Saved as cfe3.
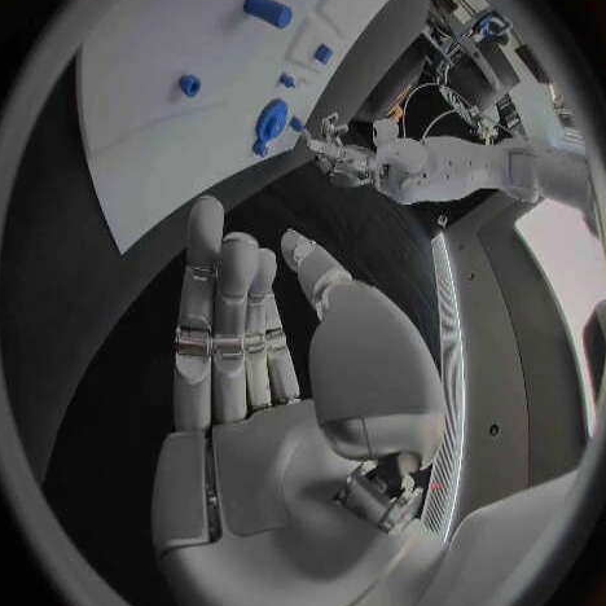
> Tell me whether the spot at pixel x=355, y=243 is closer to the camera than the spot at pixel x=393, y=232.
yep
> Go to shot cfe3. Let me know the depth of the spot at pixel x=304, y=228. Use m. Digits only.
0.811
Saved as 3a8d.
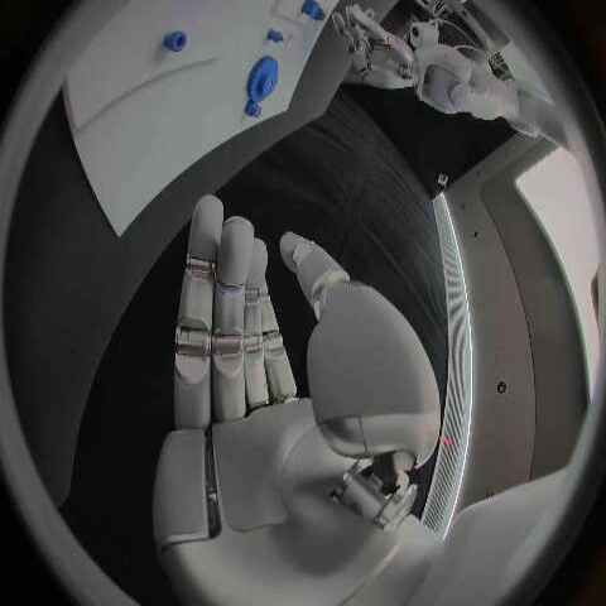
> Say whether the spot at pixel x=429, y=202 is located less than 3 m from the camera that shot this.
yep
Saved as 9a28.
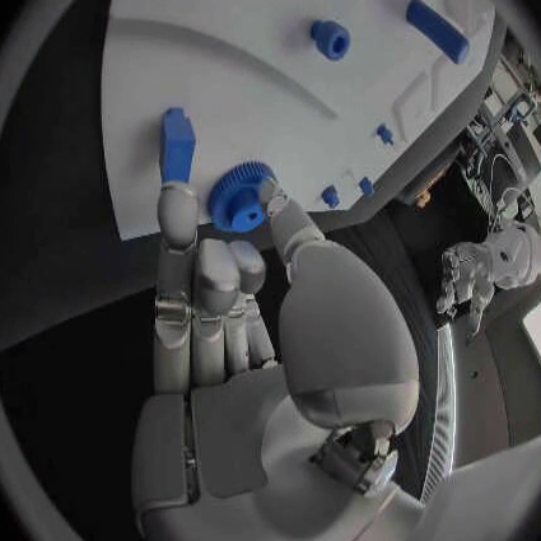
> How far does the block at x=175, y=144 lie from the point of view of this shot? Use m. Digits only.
0.050
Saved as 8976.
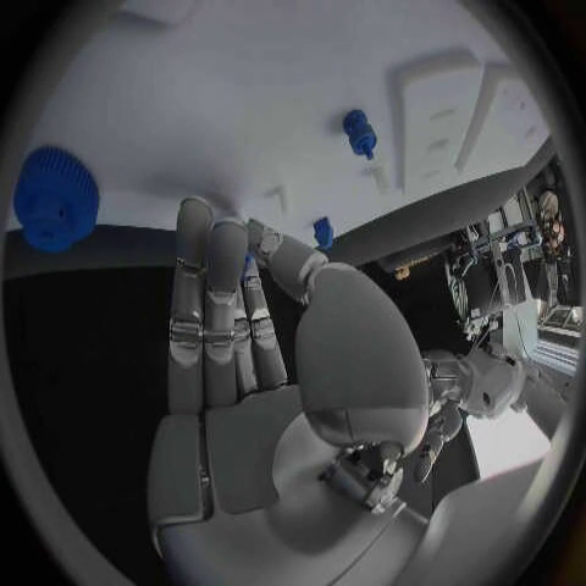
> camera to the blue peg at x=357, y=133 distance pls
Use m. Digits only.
0.060
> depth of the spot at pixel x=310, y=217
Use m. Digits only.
0.159
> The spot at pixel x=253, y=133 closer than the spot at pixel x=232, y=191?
yep
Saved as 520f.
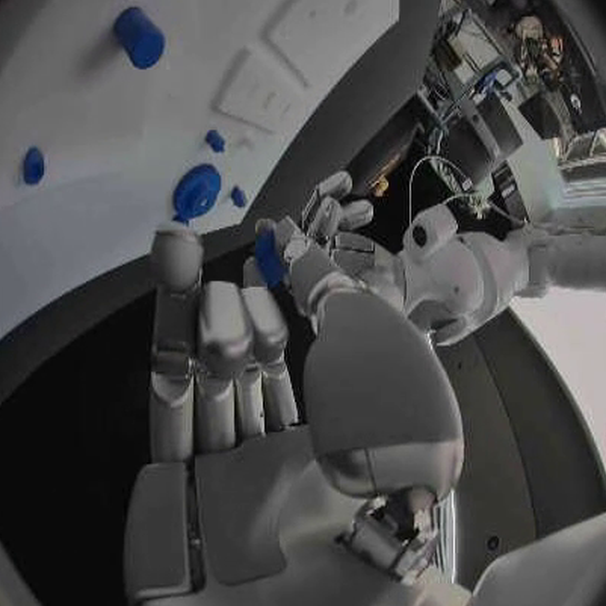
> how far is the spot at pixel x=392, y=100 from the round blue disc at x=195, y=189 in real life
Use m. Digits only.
0.508
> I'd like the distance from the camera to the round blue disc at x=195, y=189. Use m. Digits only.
0.183
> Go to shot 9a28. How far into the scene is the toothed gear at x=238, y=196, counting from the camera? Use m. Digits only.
0.119
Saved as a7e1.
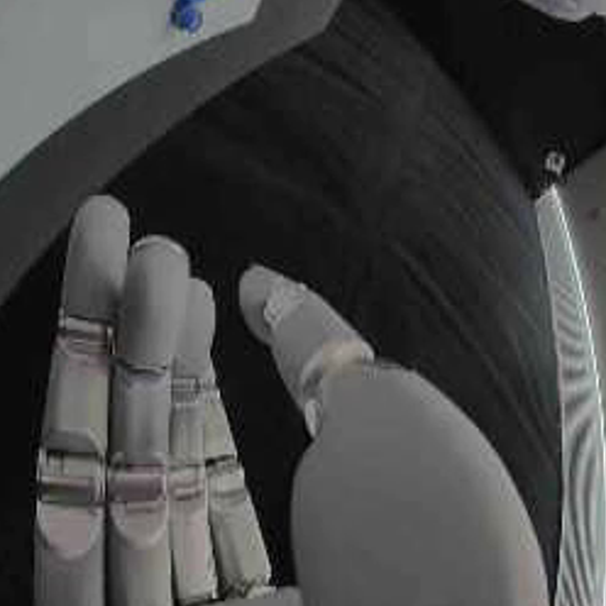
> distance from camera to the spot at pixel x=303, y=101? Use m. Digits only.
1.019
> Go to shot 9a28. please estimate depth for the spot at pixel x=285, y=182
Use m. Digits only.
0.158
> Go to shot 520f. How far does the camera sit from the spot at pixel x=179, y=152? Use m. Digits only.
0.142
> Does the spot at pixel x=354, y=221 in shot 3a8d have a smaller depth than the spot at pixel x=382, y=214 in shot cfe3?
yep
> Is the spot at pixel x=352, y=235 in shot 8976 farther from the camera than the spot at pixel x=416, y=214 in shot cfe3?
nope
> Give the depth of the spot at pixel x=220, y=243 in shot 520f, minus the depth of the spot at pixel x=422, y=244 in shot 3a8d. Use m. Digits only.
-0.794
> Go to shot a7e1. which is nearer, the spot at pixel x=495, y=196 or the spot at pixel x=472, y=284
spot at pixel x=472, y=284
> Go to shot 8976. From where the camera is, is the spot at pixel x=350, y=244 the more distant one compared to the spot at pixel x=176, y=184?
yep
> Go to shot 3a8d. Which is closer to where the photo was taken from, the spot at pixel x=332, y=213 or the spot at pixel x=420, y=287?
spot at pixel x=332, y=213
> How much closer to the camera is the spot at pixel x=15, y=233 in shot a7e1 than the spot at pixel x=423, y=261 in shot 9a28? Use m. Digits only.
1.569
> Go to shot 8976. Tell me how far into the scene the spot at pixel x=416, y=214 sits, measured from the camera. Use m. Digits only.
0.207
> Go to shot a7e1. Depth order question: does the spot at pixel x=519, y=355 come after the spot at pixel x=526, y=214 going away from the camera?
nope
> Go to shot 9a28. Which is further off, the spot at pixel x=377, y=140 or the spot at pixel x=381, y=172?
spot at pixel x=381, y=172
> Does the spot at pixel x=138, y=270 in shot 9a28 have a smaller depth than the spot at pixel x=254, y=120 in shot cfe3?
yep
